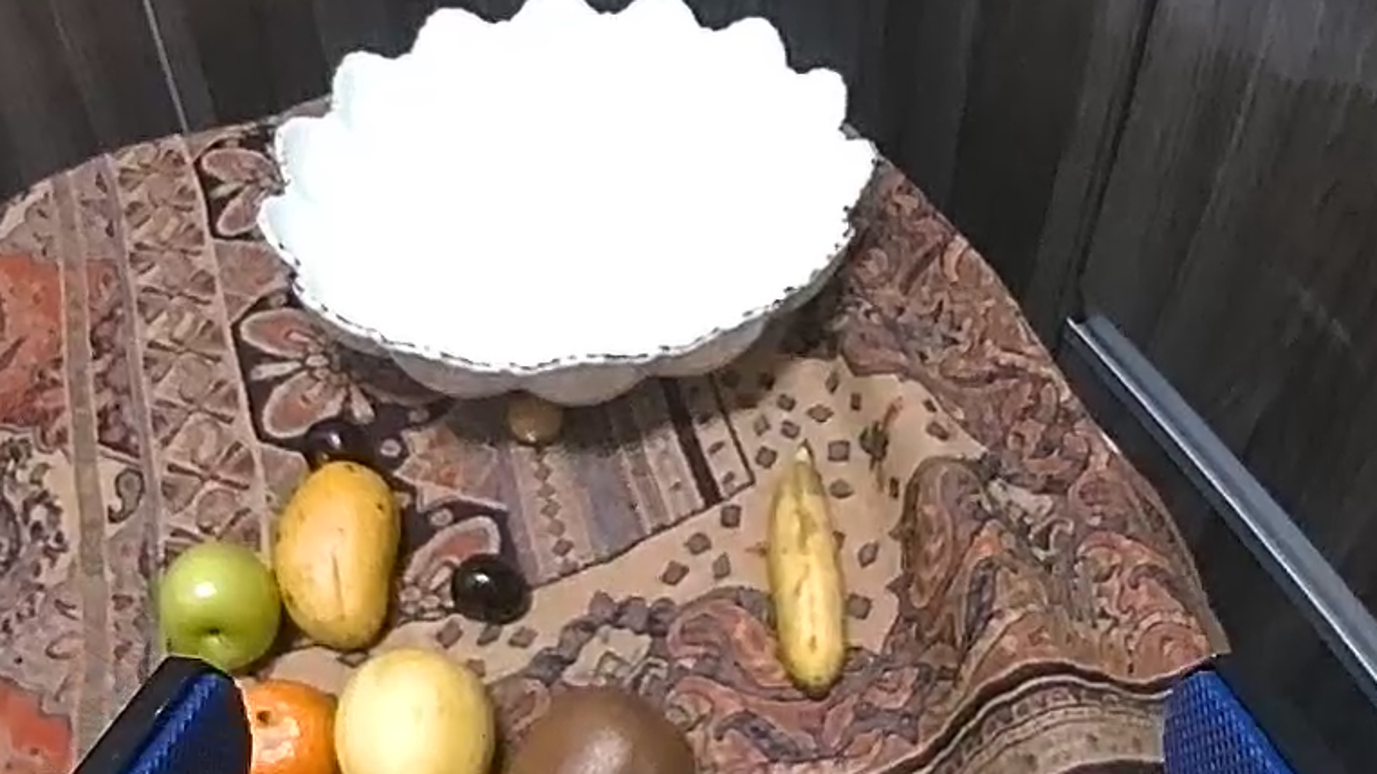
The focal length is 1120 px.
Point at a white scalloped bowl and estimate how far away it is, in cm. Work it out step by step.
Location: (563, 199)
Endpoints: (283, 187), (856, 206)
Size in pixels = √((856 − 283)² + (206 − 187)²) = 573 px
Real size ≈ 27.2 cm
Depth = focal length × real size / size in pixels = 1120 × 27.2 / 573 = 53.2 cm
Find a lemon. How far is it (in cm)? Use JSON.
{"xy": [414, 737], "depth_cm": 32.8}
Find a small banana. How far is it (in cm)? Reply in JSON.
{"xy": [804, 549], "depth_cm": 40.0}
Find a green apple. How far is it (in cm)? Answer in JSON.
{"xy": [213, 598], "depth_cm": 37.1}
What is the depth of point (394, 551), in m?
0.415
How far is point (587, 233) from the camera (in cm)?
55.4
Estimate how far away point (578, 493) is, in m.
0.455
